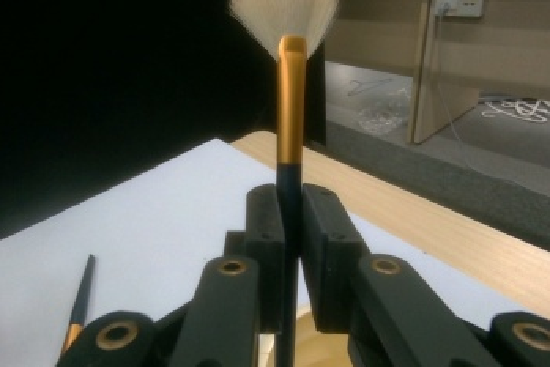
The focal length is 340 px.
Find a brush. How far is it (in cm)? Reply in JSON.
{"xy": [287, 24], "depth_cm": 8.8}
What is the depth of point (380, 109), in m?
2.034
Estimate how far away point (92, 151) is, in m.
0.875
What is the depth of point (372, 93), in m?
2.222
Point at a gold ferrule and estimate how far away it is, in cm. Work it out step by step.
Location: (292, 54)
Endpoints: (292, 37), (292, 163)
Size in pixels = 163 − 37 = 126 px
Real size ≈ 3.2 cm
Depth = focal length × real size ÷ size in pixels = 340 × 3.2 ÷ 126 = 8.6 cm
